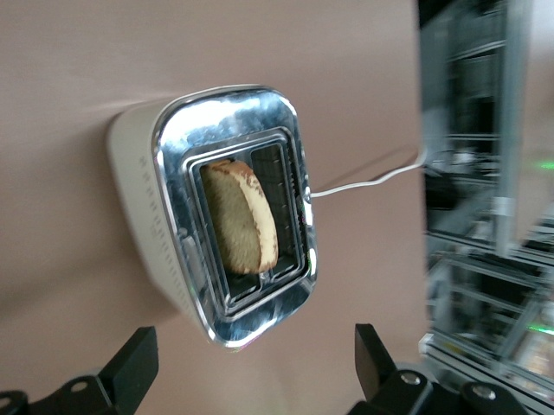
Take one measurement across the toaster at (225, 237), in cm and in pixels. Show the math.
Actual span ~ 24.2 cm
Edge pixels: (193, 93), (249, 343)
Apparent span = sqrt((249 - 193)**2 + (343 - 93)**2) = 256 px
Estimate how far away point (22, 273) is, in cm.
35.8
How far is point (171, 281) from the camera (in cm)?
33.9
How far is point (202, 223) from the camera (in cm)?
28.4
